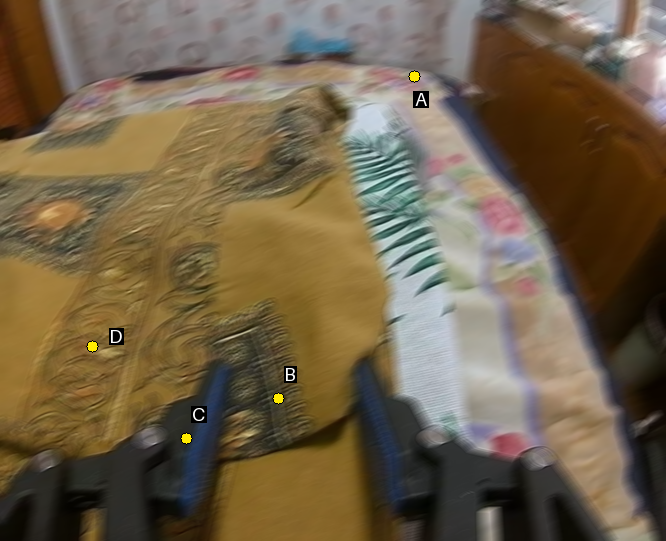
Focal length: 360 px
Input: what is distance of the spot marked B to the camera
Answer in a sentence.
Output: The camera's distance to the spot marked B comes out to 4.2 inches.
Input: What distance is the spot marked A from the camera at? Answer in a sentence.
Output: From where the picture was taken, the spot marked A is about 46.0 inches away.
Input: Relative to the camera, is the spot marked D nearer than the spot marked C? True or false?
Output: false
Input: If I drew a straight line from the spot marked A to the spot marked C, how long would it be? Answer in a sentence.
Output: Taking depth into account, the spot marked A and the spot marked C are 54.2 inches apart.
